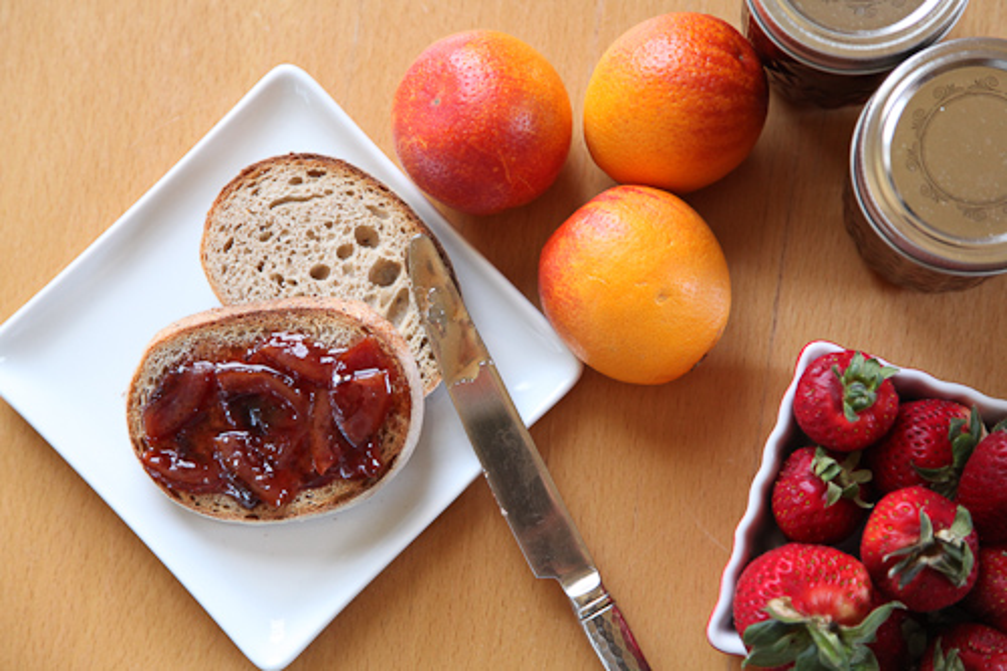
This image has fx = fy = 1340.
The red strawberry located at (808, 609) has a width of 51 millimeters.
Width-wise, the slice of bread located at (254, 331) comes in at 117 millimeters.
Of the red strawberry located at (808, 609) and the marmalade on bread located at (270, 420), the camera is closer to the red strawberry.
The distance from the red strawberry located at (808, 609) to the slice of bread located at (254, 331) is 240 millimeters.
In the real world, the longest dimension of the marmalade on bread located at (270, 420) is about 106 millimeters.
From the lens, the slice of bread located at (254, 331) is about 542 millimeters away.
